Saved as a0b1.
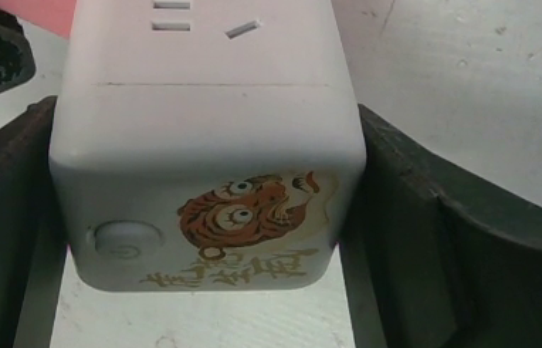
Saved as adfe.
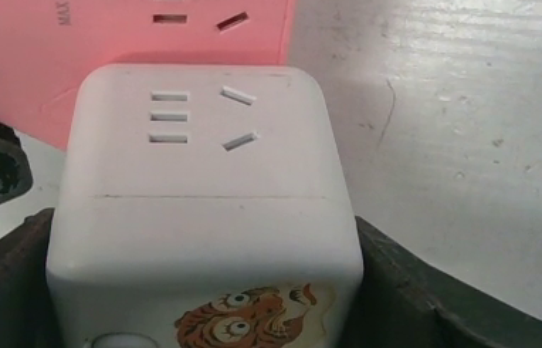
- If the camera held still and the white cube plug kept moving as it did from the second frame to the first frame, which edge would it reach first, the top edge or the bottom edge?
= the top edge
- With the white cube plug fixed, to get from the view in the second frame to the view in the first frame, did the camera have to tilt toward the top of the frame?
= no
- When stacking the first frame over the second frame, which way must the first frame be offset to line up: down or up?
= down
